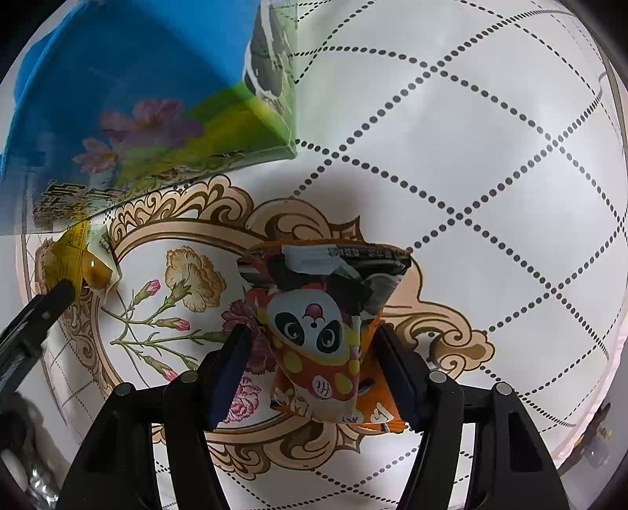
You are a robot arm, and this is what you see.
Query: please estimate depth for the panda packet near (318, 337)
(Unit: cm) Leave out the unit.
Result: 8.5
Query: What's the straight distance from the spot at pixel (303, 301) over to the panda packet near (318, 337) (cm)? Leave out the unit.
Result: 1.4
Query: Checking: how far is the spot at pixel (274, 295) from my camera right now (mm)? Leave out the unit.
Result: 87
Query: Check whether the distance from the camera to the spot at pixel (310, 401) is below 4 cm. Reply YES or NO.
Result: NO
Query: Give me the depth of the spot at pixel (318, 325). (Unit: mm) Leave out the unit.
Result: 83
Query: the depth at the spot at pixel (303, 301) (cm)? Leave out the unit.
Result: 8.3
